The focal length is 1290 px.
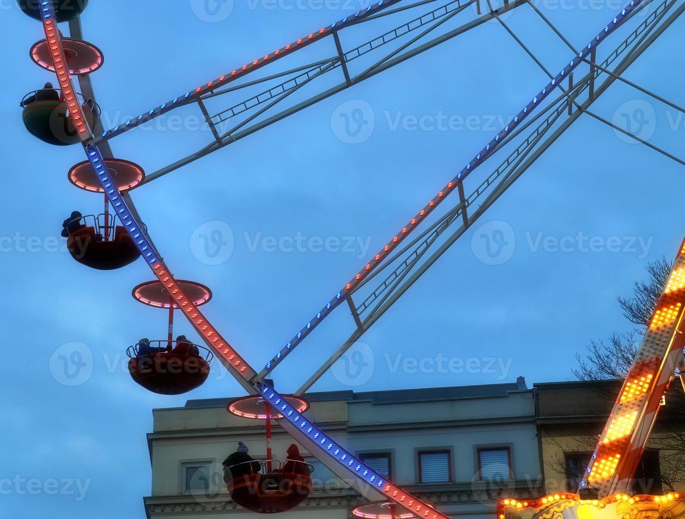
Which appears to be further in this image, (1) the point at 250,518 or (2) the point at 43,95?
(1) the point at 250,518

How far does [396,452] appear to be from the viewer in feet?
108

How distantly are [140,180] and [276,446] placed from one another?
16476 millimetres

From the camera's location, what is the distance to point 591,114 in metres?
18.0

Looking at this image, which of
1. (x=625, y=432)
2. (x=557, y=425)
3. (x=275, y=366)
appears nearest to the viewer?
(x=625, y=432)

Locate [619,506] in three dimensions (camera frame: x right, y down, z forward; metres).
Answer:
(2.98, 2.65, 13.88)

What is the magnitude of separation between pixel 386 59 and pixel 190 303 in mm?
4382

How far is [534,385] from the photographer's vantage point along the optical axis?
107 feet

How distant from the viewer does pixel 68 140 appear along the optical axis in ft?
63.0

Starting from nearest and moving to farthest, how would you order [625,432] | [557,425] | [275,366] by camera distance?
[625,432] → [275,366] → [557,425]

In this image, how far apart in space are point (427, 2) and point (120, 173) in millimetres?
4945

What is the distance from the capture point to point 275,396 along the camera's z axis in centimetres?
1677

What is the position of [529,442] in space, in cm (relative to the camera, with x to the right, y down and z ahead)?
(469, 459, 3238)

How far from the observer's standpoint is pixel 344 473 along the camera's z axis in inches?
617

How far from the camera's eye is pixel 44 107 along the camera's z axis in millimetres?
19109

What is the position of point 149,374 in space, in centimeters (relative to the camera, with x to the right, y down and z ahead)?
(-264, 157, 1764)

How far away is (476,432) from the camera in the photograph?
32.9m

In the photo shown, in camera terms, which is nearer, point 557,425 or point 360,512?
point 360,512

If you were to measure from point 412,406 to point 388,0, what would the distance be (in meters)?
17.6

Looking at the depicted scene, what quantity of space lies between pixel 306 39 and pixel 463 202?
124 inches

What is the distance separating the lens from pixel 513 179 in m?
18.2

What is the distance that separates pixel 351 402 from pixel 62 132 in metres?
16.2
